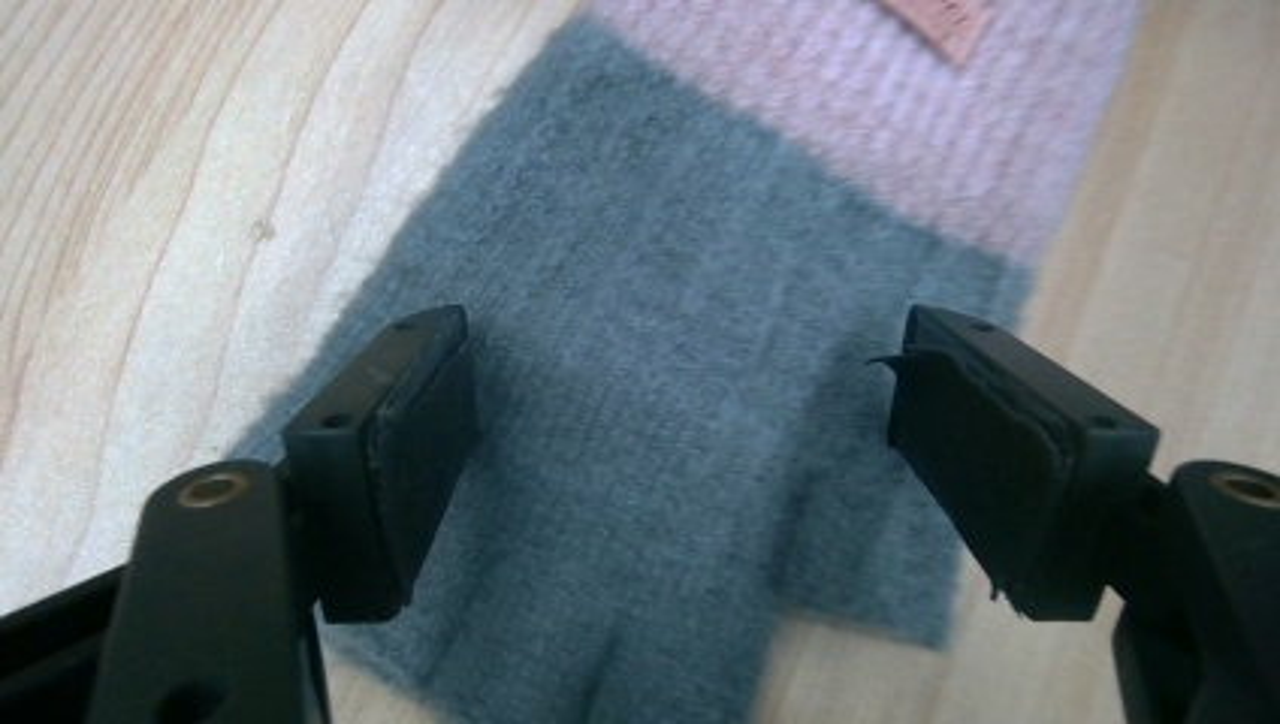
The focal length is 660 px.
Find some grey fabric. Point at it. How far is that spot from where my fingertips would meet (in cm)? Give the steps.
Where the fingertips would meet: at (669, 333), depth ~ 10.8 cm
Grey fabric: at (686, 282), depth ~ 11.2 cm
Forward = object depth - fingertip depth = 11.2 - 10.8 = 0.4 cm
Right of the fingertips ~ 0.3 cm
Down from the fingertips ~ -0.9 cm
Distance = sqrt(forward**2 + right**2 + down**2) = sqrt(0.4**2 + 0.3**2 + (-0.9)**2) = 1.0 cm
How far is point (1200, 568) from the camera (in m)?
0.055
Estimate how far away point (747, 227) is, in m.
0.116
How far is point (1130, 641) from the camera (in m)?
0.064
